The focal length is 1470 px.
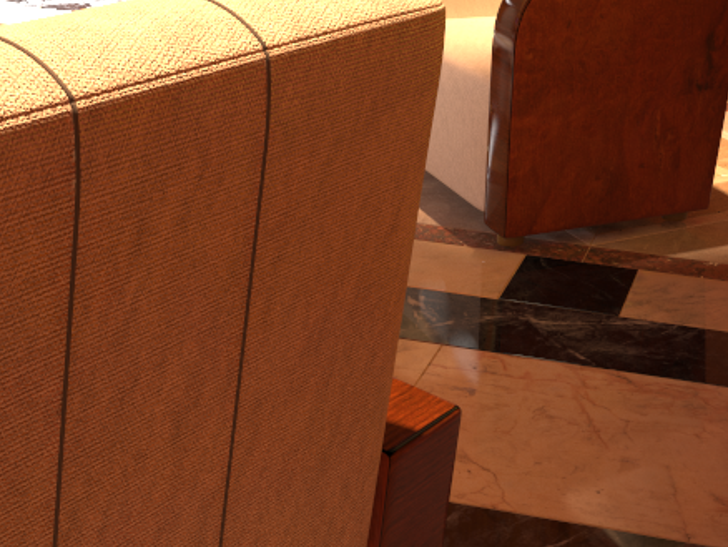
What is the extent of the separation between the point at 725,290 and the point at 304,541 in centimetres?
196

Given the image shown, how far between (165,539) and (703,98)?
7.78 ft

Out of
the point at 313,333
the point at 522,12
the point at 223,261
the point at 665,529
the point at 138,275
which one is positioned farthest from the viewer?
the point at 522,12

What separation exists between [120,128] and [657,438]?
1.72 metres

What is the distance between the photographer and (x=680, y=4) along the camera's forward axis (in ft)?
9.85

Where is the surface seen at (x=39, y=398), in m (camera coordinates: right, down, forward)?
(-0.17, 0.06, 0.82)

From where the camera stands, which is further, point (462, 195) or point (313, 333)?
point (462, 195)

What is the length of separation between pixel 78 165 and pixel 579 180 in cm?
237

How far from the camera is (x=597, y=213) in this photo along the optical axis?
3118 millimetres

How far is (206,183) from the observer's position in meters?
0.86

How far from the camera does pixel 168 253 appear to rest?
0.86 meters

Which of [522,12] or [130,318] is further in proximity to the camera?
[522,12]

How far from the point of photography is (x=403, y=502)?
122 centimetres

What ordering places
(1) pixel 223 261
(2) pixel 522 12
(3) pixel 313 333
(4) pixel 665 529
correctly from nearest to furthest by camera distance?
(1) pixel 223 261
(3) pixel 313 333
(4) pixel 665 529
(2) pixel 522 12

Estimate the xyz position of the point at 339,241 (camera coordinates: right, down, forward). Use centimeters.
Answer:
(-2, -2, 100)

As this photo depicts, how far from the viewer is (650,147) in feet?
10.2

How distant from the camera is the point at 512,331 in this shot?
8.98ft

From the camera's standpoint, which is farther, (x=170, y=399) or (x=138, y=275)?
(x=170, y=399)

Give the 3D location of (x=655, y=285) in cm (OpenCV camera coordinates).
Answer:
(59, 3, 294)

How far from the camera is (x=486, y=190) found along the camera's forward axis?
3.10 m

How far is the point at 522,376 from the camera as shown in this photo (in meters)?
2.57

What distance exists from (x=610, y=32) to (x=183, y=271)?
223cm

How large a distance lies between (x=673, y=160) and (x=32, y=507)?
247 centimetres
